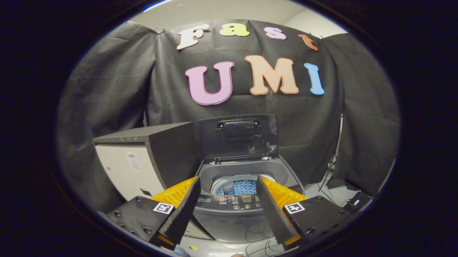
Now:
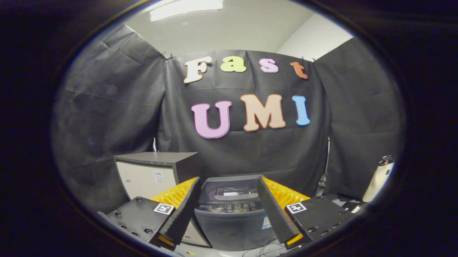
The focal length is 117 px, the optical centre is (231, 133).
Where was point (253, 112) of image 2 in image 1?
[260, 73]
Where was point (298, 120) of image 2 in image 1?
[312, 88]
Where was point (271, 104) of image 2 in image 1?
[281, 67]
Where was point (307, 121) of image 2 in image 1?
[322, 91]
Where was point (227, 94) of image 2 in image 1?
[228, 55]
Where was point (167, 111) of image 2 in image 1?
[157, 81]
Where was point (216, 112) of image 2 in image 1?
[215, 75]
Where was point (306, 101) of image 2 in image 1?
[319, 71]
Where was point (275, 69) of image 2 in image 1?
[283, 36]
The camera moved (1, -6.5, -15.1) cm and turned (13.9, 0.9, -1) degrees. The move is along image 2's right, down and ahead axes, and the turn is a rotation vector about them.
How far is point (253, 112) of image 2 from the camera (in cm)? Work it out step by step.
Match in image 1: (260, 73)
Lens distortion: too large to triangulate
Depth ≈ 81.3 cm
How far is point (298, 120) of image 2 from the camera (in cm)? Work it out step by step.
Match in image 1: (312, 88)
Lens distortion: too large to triangulate
Depth ≈ 83.8 cm
